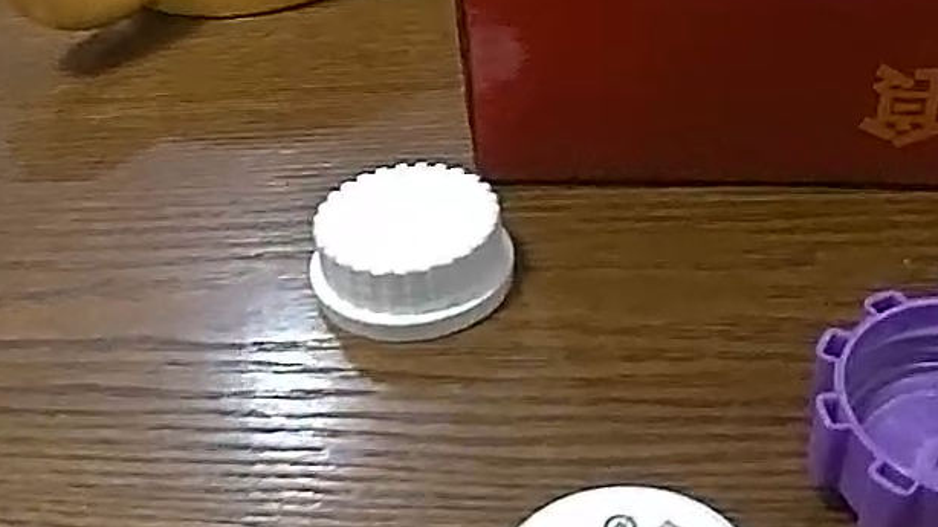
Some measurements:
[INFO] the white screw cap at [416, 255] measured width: 39mm
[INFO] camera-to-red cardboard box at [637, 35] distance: 230mm
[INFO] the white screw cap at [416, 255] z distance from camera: 216mm
